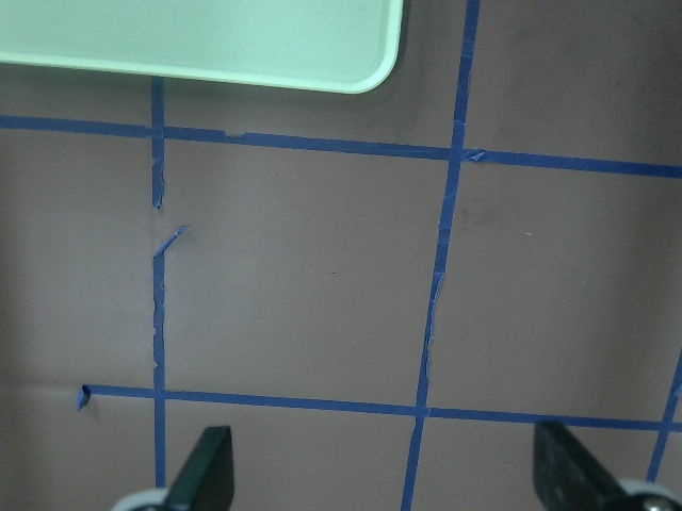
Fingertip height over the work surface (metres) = 0.274
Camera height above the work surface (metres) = 0.415
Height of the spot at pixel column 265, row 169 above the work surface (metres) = 0.000
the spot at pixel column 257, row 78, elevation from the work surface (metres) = 0.018
